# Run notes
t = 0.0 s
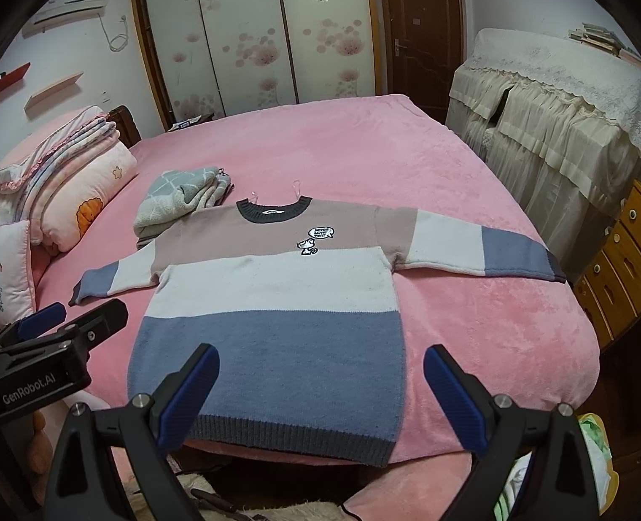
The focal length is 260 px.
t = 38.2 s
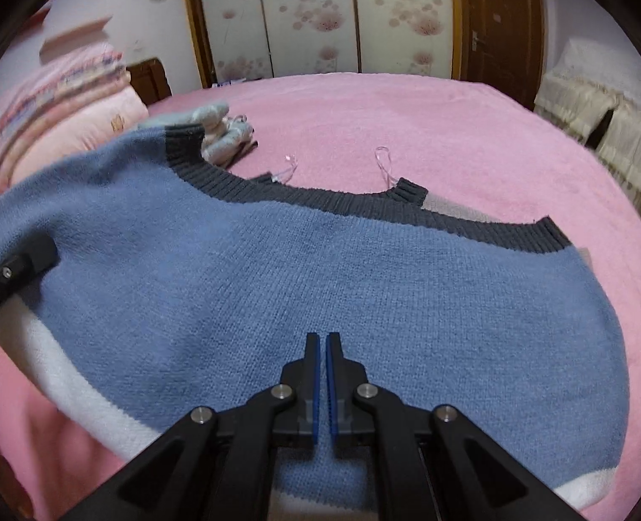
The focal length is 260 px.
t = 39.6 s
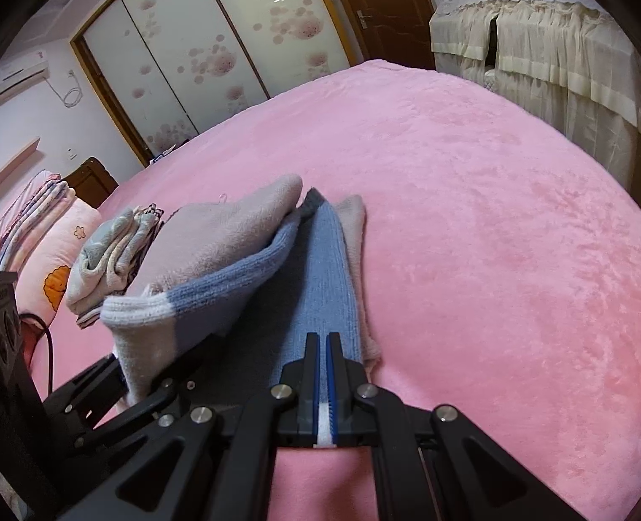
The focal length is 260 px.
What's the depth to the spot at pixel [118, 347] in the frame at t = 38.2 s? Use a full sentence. The photo places the spot at pixel [118, 347] in the frame at t = 38.2 s at a depth of 10.9 cm.
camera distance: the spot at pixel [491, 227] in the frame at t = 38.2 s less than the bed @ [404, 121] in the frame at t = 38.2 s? Yes.
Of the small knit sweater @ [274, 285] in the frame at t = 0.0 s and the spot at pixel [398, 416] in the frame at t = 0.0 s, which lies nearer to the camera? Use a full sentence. Of the small knit sweater @ [274, 285] in the frame at t = 0.0 s and the spot at pixel [398, 416] in the frame at t = 0.0 s, the one in front from the camera's view is the spot at pixel [398, 416] in the frame at t = 0.0 s.
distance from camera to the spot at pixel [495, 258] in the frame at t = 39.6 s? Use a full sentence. In camera coordinates, the spot at pixel [495, 258] in the frame at t = 39.6 s has a depth of 16.5 cm.
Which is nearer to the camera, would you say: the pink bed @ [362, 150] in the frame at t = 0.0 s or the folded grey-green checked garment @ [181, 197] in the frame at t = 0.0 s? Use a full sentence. Of the pink bed @ [362, 150] in the frame at t = 0.0 s and the folded grey-green checked garment @ [181, 197] in the frame at t = 0.0 s, the lower depth value goes to the folded grey-green checked garment.
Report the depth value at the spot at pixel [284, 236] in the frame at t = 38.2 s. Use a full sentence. Seen from the camera, the spot at pixel [284, 236] in the frame at t = 38.2 s lies at a depth of 17.7 cm.
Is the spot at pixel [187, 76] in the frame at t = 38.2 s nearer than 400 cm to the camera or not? Yes.
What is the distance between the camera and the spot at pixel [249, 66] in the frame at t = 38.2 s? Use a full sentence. The photo places the spot at pixel [249, 66] in the frame at t = 38.2 s at a depth of 166.7 cm.
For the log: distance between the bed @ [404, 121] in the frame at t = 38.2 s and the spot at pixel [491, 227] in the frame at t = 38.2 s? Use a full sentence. The straight-line distance between the bed @ [404, 121] in the frame at t = 38.2 s and the spot at pixel [491, 227] in the frame at t = 38.2 s is 32.7 cm.
